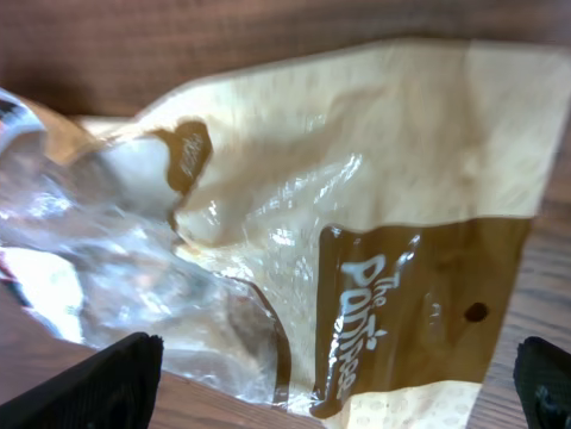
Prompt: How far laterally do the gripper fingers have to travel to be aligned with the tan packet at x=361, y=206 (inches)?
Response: Right: 0.2 inches

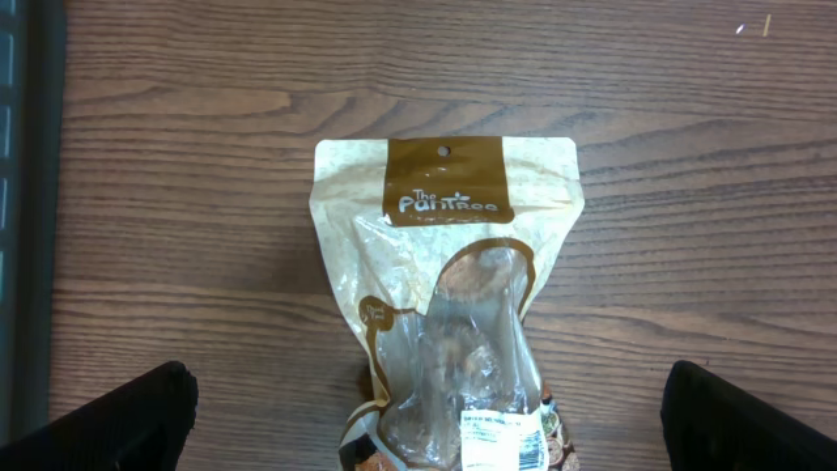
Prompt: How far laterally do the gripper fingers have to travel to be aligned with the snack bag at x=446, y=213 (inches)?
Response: Right: 0.6 inches

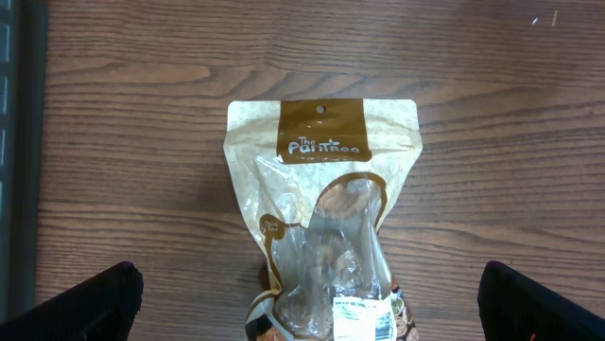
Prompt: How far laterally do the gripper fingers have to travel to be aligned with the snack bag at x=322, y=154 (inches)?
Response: Right: 0.6 inches

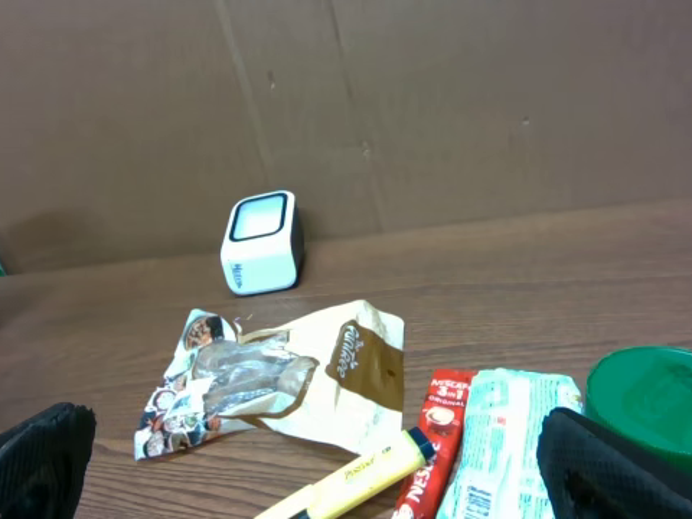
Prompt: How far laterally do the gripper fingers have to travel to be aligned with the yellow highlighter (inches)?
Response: Right: 0.5 inches

